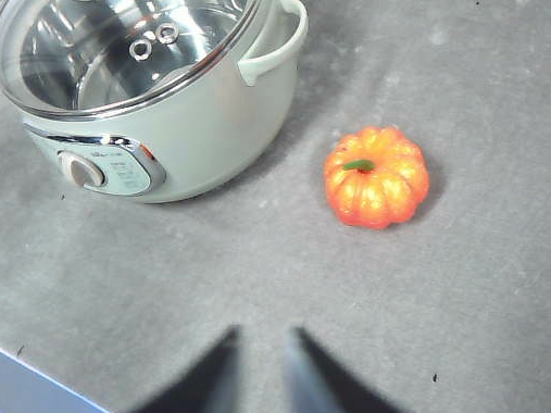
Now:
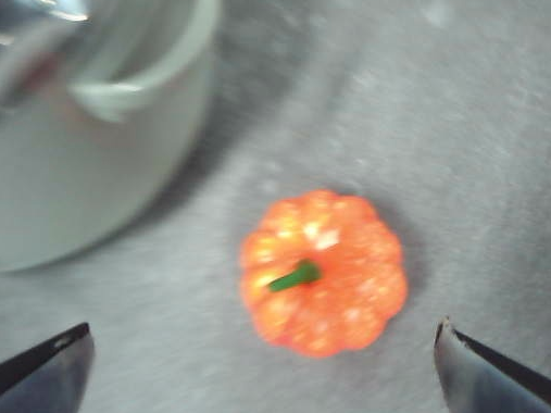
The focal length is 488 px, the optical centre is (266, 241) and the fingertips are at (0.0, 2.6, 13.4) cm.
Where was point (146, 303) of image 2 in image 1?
[260, 219]
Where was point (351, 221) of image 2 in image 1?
[391, 137]
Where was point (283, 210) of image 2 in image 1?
[348, 138]
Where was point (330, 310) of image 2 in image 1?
[381, 184]
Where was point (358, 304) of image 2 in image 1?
[398, 179]
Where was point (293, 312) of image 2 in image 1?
[359, 187]
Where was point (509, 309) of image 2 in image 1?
[499, 198]
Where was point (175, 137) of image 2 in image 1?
[278, 111]
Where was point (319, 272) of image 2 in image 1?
[373, 165]
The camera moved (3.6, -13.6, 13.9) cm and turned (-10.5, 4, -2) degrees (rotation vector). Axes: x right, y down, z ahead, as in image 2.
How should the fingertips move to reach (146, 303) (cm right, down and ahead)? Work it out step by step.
Match in image 1: (260, 219)
Lens distortion: small
With the camera's turn undone = (260, 219) rotated by (10.5, -4, 2) degrees = (228, 127)
Disparity in y = 127 - 303 = -176 px
Pixels from centre = 127 - 241 = -114 px
Depth = (focal length * move down - pixels from centre * move ahead) / disparity = (488 * (-13.6) - (-114) * 13.9) / (-176) = (-6636.8 - (-1584.6)) / (-176) = -5052.2 / (-176) = 28.7 cm
Right of the camera = (x - centre x) * depth / focal length = (146 - 266) * 28.7 / 488 = -7.1 cm
Down from the camera = (y - centre y) * depth / focal length = (303 - 241) * 28.7 / 488 = 3.6 cm
Offset = (right, down, depth) - fingertips = (-7.1, 3.6, 28.7) - (0.0, 2.6, 13.4) = (-7.1, 1.0, 15.3) cm
Between the fingers? no
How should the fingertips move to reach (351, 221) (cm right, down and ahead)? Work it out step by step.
Match in image 1: (391, 137)
Lens distortion: small
With the camera's turn undone = (391, 137) rotated by (10.5, -4, 2) degrees = (367, 45)
Disparity in y = 45 - 221 = -176 px
Pixels from centre = 45 - 241 = -196 px
Depth = (focal length * move down - pixels from centre * move ahead) / disparity = (488 * (-13.6) - (-196) * 13.9) / (-176) = (-6636.8 - (-2724.4)) / (-176) = -3912.4 / (-176) = 22.2 cm
Right of the camera = (x - centre x) * depth / focal length = (351 - 266) * 22.2 / 488 = 3.9 cm
Down from the camera = (y - centre y) * depth / focal length = (221 - 241) * 22.2 / 488 = -0.9 cm
Offset = (right, down, depth) - fingertips = (3.9, -0.9, 22.2) - (0.0, 2.6, 13.4) = (3.9, -3.5, 8.8) cm
Between the fingers? no
